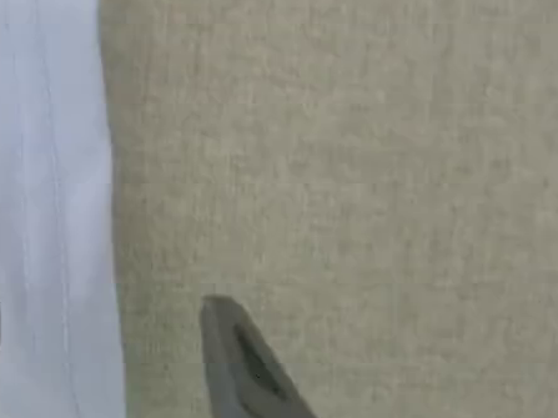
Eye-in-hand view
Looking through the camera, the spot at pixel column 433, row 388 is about 18.1 cm away.
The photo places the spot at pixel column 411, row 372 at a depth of 17.9 cm.
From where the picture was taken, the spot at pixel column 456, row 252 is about 18.2 cm away.
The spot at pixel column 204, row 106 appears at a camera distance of 15.5 cm.
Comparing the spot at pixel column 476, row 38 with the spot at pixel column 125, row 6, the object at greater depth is the spot at pixel column 476, row 38.
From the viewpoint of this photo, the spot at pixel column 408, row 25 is 17.5 cm away.
